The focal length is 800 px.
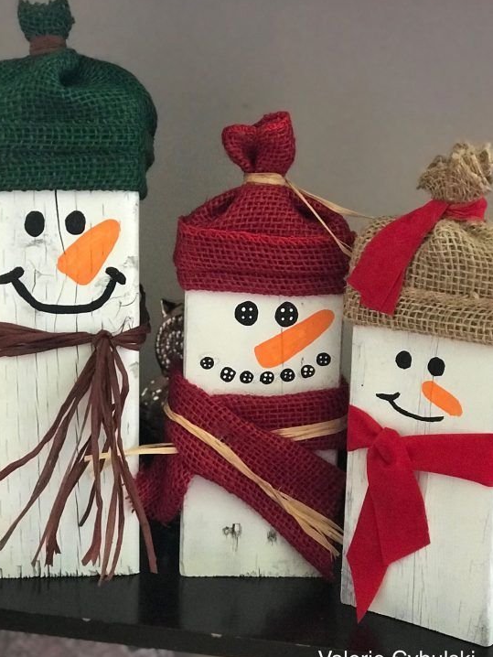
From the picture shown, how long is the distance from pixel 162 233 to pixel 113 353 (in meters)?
0.28

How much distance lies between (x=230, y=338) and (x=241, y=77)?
0.34 m

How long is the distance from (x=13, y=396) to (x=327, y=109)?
0.44 metres

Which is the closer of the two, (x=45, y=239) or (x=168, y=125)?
(x=45, y=239)

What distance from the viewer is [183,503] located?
26.4 inches

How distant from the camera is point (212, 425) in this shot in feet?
2.14

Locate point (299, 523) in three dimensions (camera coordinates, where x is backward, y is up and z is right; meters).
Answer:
(-0.66, -0.16, 0.04)

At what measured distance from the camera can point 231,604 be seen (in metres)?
0.65

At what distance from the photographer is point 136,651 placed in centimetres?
82

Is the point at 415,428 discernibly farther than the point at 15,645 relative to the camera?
No

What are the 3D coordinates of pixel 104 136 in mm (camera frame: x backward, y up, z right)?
(-612, 147, -109)

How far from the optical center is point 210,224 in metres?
0.64

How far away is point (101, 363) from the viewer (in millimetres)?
624

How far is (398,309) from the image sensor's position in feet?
1.94

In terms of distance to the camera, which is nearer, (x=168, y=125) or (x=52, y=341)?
(x=52, y=341)

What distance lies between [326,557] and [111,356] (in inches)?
9.7

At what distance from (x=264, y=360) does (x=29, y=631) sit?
28 cm

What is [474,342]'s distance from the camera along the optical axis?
22.3 inches

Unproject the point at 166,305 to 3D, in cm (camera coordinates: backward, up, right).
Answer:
(-76, 2, -8)

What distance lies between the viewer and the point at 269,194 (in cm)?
64

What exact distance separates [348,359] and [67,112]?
41 cm
